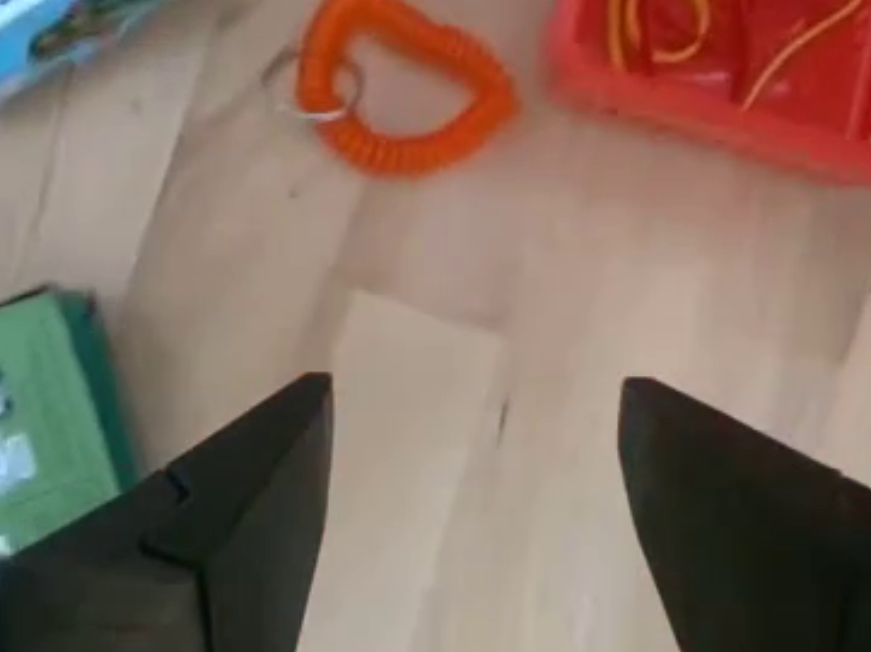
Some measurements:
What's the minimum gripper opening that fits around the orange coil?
approximately 5.1 centimeters

